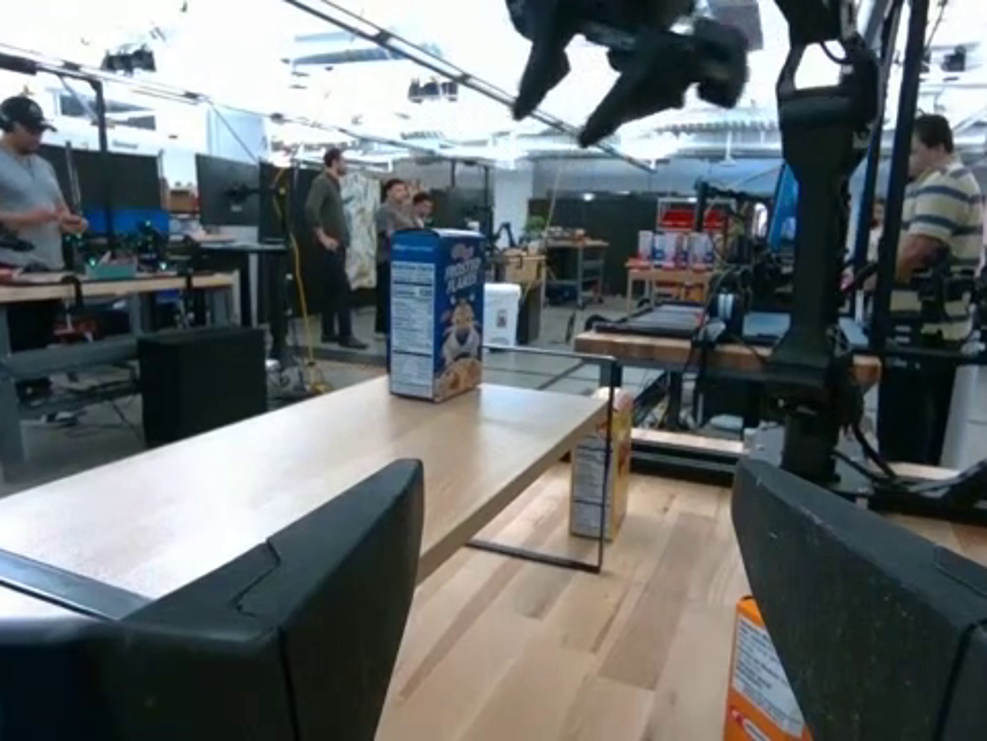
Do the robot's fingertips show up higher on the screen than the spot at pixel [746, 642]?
Yes
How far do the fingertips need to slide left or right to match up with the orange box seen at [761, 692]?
8.6 cm to the right
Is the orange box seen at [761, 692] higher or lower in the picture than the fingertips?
Lower
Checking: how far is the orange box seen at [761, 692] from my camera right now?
27.2 cm
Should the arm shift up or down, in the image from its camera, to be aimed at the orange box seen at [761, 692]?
Down
